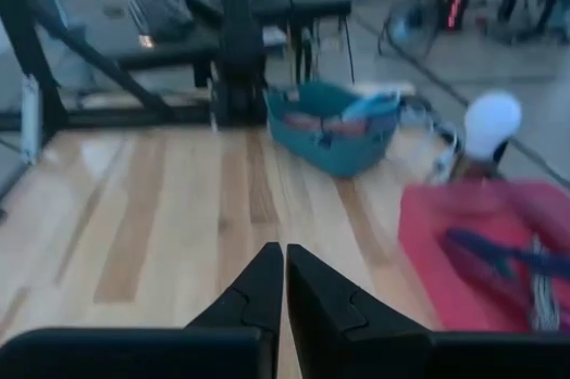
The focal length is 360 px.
### Determine the axial distance between the fingertips and the teal bin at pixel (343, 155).
0.411 m.

### how much do we shift the wrist sideways to center the fingers on the teal bin
Right 0.123 m.

